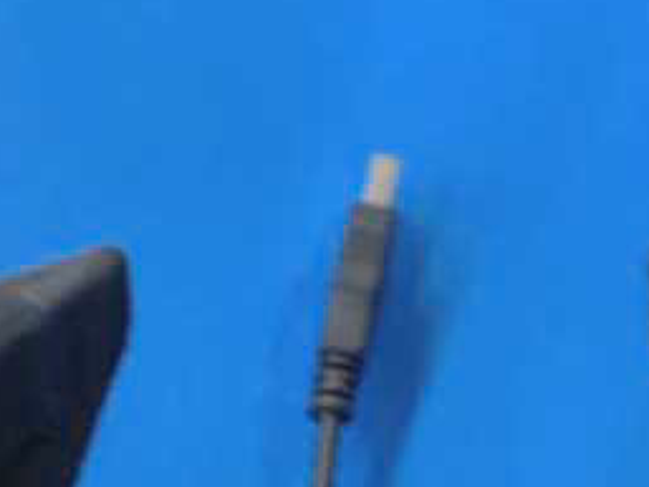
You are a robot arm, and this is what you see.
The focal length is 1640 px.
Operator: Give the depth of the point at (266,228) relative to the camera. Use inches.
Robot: 10.5 in
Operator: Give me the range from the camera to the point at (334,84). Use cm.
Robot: 28.4 cm
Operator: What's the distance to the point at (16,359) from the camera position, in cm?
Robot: 12.2 cm
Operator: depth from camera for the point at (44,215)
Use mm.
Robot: 265 mm
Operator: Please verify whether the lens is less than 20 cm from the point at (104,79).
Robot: nope
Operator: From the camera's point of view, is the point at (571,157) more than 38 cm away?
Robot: nope
